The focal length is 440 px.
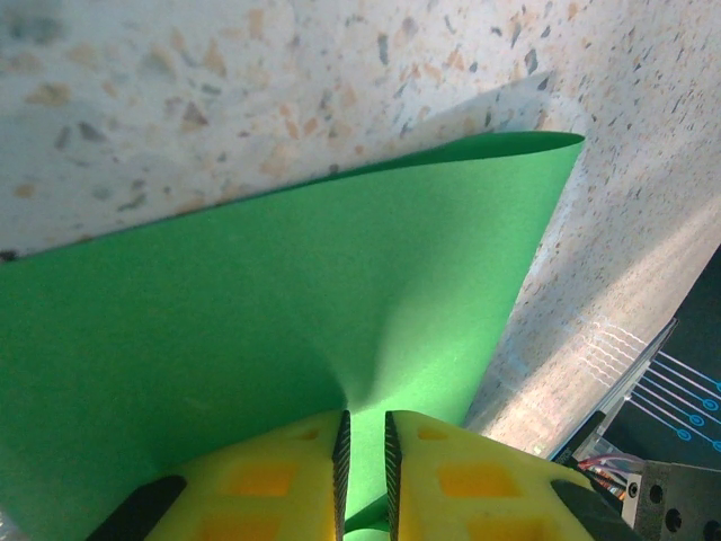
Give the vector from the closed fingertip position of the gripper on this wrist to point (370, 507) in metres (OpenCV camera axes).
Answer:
(0.002, 0.038, 0.039)

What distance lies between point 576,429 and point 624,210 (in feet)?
1.22

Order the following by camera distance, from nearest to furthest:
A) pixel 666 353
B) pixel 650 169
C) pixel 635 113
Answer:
pixel 635 113
pixel 650 169
pixel 666 353

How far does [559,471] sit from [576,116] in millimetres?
75

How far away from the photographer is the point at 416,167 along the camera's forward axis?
6.5 centimetres

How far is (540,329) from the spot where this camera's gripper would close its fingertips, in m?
0.10

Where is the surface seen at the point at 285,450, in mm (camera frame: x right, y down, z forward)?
(-12, 29, 71)

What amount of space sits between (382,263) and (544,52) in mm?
48

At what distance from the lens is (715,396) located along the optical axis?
1.957 ft

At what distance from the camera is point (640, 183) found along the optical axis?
0.16 metres

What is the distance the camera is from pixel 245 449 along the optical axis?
2.81 inches

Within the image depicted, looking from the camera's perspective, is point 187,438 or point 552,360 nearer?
point 187,438

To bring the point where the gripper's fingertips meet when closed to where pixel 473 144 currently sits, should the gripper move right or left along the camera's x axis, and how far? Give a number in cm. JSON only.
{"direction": "right", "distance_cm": 1.8}

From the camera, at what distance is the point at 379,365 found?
89 mm

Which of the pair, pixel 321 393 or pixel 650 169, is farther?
pixel 650 169

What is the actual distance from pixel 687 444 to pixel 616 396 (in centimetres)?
23.5

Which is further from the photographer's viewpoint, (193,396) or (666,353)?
(666,353)

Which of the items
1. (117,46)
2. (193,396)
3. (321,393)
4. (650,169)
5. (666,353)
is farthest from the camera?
(666,353)

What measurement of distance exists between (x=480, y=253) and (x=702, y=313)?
2.121 ft

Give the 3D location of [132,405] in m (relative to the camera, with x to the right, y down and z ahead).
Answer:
(-0.029, 0.017, 0.055)

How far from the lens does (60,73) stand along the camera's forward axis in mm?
35

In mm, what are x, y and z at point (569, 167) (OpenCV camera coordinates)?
(46, -22, 95)

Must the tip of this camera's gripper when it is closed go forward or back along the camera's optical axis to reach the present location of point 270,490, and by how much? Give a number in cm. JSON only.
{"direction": "back", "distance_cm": 3.1}

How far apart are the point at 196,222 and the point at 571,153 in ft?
0.26

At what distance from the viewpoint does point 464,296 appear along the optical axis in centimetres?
9.7

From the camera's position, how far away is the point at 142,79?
38mm

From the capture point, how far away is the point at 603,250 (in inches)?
6.67
